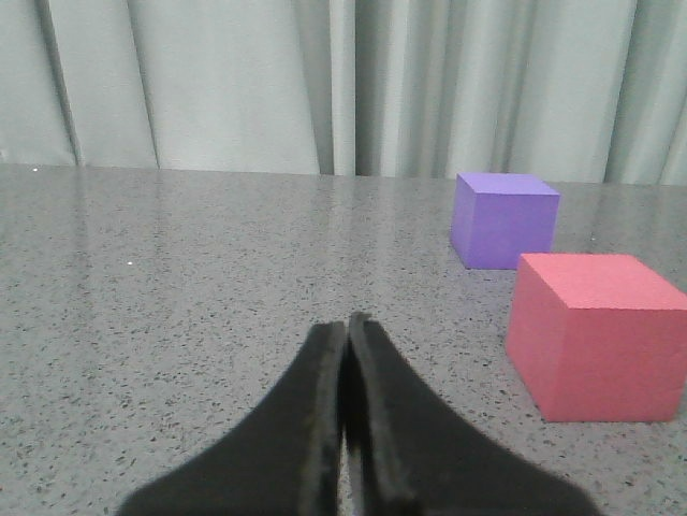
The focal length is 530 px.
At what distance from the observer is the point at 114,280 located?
0.364 m

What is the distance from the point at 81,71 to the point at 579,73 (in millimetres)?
560

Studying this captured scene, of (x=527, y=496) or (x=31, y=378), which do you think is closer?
(x=527, y=496)

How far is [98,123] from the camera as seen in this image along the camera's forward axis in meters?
0.626

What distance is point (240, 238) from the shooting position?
0.447 metres

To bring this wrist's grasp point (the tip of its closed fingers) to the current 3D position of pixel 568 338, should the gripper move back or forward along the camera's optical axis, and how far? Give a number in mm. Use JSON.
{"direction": "forward", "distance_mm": 112}

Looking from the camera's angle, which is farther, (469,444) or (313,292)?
(313,292)

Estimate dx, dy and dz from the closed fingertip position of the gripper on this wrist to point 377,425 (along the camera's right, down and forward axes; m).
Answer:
(0.005, -0.007, -0.044)

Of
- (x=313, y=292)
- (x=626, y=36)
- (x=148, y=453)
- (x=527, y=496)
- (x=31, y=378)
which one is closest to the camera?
(x=527, y=496)

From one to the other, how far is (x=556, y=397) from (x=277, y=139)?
0.477 m

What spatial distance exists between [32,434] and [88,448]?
28 mm

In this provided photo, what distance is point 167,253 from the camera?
1.347ft

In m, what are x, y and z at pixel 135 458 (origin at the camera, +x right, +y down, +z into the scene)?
(-0.084, 0.090, 0.215)

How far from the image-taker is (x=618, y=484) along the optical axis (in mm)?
211

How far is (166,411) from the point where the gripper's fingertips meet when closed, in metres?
0.157

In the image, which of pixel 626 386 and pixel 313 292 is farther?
pixel 313 292

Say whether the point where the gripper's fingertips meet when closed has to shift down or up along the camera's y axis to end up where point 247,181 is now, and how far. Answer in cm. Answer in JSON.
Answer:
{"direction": "up", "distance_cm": 9.7}

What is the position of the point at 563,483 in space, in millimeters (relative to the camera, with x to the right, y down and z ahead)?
(23, 26, 56)

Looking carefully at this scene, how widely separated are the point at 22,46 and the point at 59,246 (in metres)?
0.309

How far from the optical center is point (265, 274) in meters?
0.381

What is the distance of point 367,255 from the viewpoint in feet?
1.381

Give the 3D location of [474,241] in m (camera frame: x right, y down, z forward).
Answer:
(0.097, 0.004, 0.394)

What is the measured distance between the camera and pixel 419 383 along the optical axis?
0.278ft

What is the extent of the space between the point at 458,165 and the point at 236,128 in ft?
0.901

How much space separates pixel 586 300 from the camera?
9.03 inches

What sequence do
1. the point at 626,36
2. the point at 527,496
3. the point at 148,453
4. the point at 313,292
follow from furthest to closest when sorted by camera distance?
the point at 626,36 > the point at 313,292 > the point at 148,453 > the point at 527,496

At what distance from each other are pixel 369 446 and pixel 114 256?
372 millimetres
